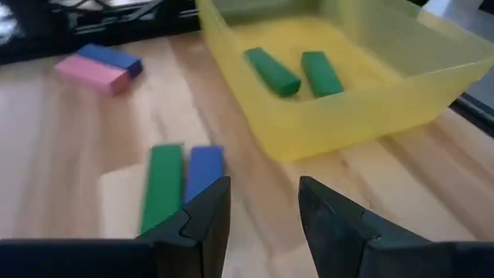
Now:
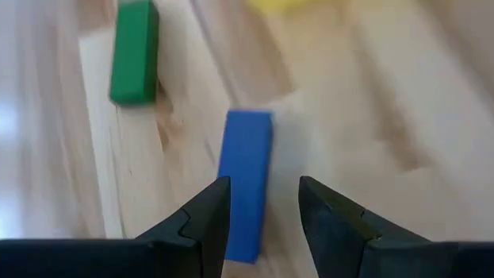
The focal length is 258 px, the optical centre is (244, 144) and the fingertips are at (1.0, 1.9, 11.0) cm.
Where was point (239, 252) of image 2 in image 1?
out of view
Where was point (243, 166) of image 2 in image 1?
out of view
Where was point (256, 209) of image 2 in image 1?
out of view
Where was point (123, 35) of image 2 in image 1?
[156, 178]
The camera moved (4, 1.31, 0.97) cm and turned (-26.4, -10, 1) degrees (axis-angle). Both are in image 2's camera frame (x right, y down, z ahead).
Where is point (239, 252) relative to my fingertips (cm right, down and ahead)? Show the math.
Same point in image 1: out of view, so can't triangulate
Depth ≈ 11.7 cm
Right of the camera = (x - centre x) × depth / focal length = (239 - 244) × 11.7 / 258 = -0.2 cm
Down from the camera = (y - centre y) × depth / focal length = (252 - 144) × 11.7 / 258 = 4.9 cm
Offset = (right, down, depth) - fingertips = (-0.2, 4.9, 11.7) - (1.0, 1.9, 11.0) = (-1.2, 3.0, 0.7) cm
Between the fingers? no
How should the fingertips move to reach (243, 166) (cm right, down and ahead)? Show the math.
Same point in image 1: out of view, so can't triangulate
Depth ≈ 12.8 cm
Right of the camera = (x - centre x) × depth / focal length = (243 - 244) × 12.8 / 258 = 0.0 cm
Down from the camera = (y - centre y) × depth / focal length = (166 - 144) × 12.8 / 258 = 1.1 cm
Offset = (right, down, depth) - fingertips = (0.0, 1.1, 12.8) - (1.0, 1.9, 11.0) = (-1.0, -0.8, 1.8) cm
Between the fingers? no
